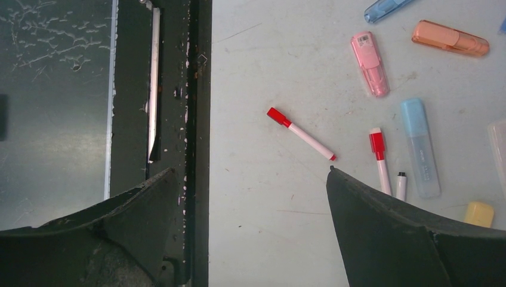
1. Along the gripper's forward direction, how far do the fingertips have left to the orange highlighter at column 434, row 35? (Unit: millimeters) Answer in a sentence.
The gripper's remaining advance to be level with the orange highlighter at column 434, row 35 is 215 millimeters.
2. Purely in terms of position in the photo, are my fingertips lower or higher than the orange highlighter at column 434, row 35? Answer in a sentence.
The fingertips are lower in the photo.
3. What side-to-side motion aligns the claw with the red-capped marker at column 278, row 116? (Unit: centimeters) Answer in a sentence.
With respect to the gripper tips, the lateral displacement of the red-capped marker at column 278, row 116 is 3.2 centimeters right.
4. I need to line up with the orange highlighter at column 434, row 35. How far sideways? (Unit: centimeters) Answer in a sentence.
Centering the tool tip on the orange highlighter at column 434, row 35 calls for a sideways translation of 22.0 centimeters right.
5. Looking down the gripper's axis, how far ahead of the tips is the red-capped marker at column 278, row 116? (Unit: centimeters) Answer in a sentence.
Moving straight along its axis, the tool tip reaches the level of the red-capped marker at column 278, row 116 after 15.8 centimeters.
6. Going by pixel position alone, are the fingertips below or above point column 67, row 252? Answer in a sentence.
The fingertips appear above point column 67, row 252 in the shot.
